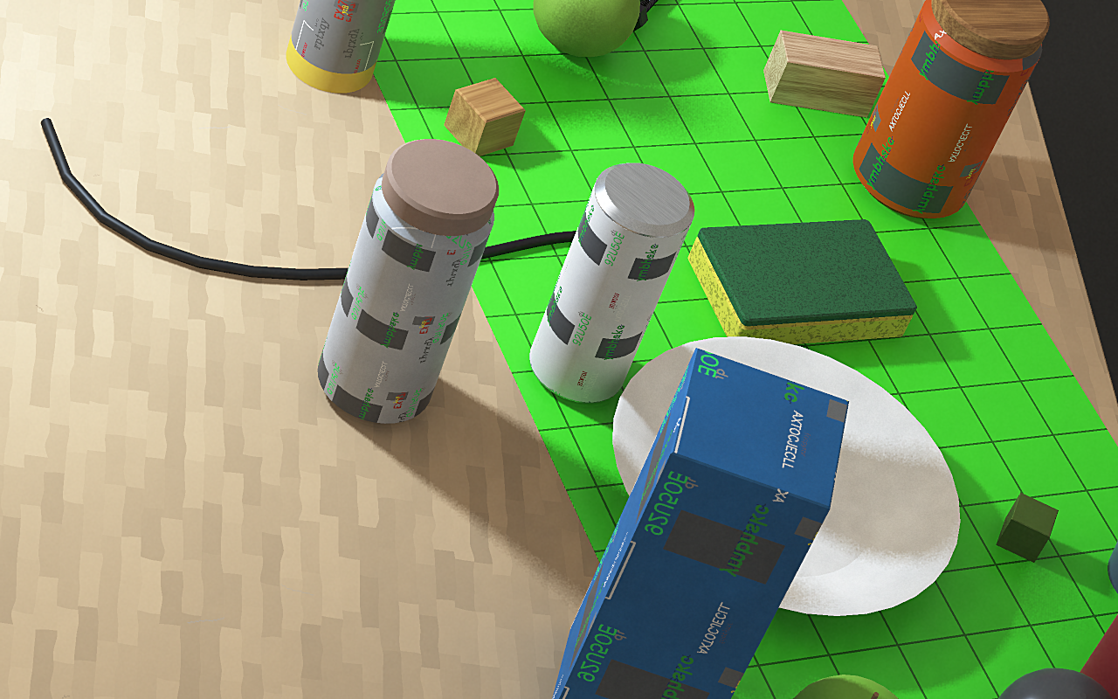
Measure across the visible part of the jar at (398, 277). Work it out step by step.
Physical span ≈ 6.0 cm
Endpoints: (351, 260), (464, 301)
Span in pixels = √((464 − 351)² + (301 − 260)²) = 120 px
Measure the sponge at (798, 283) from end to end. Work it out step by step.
Physical span ≈ 11.7 cm
Endpoints: (702, 288), (901, 278)
Span in pixels = √((901 − 702)² + (288 − 278)²) = 199 px
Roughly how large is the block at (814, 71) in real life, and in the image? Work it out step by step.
Physical span ≈ 7.2 cm
Endpoints: (766, 64), (882, 83)
Span in pixels = √((882 − 766)² + (83 − 64)²) = 118 px
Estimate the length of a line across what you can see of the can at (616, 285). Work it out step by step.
Physical span ≈ 5.2 cm
Endpoints: (563, 264), (657, 301)
Span in pixels = √((657 − 563)² + (301 − 264)²) = 101 px
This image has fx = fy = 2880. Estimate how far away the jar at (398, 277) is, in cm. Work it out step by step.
Depth = focal length × physical span ÷ span in pixels = 2880 × 6.0 ÷ 120 = 144.0 cm
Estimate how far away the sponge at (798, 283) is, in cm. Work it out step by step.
Depth = focal length × physical span ÷ span in pixels = 2880 × 11.7 ÷ 199 = 169.3 cm
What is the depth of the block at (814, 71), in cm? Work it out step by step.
Depth = focal length × physical span ÷ span in pixels = 2880 × 7.2 ÷ 118 = 175.7 cm
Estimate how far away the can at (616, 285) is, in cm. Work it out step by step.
Depth = focal length × physical span ÷ span in pixels = 2880 × 5.2 ÷ 101 = 148.3 cm
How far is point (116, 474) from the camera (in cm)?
141.6
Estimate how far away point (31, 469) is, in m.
1.402
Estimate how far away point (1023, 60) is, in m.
1.645
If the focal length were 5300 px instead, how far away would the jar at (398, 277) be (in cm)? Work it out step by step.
Depth = focal length × physical span ÷ span in pixels = 5300 × 6.0 ÷ 120 = 265.0 cm
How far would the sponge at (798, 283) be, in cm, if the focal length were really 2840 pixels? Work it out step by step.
Depth = focal length × physical span ÷ span in pixels = 2840 × 11.7 ÷ 199 = 167.0 cm
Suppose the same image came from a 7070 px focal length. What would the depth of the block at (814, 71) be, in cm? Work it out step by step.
Depth = focal length × physical span ÷ span in pixels = 7070 × 7.2 ÷ 118 = 431.4 cm
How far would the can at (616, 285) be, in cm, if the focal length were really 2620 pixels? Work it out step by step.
Depth = focal length × physical span ÷ span in pixels = 2620 × 5.2 ÷ 101 = 134.9 cm
